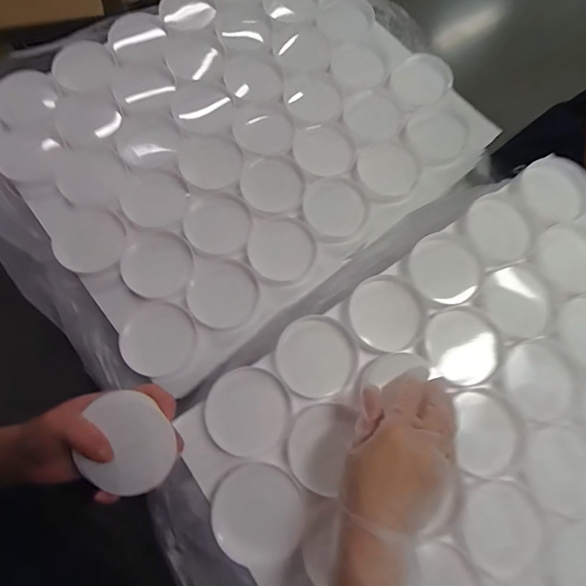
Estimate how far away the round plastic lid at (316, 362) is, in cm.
39.4
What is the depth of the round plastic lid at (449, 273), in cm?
42.6
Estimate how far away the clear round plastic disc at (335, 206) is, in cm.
47.8
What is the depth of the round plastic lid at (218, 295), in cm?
44.0
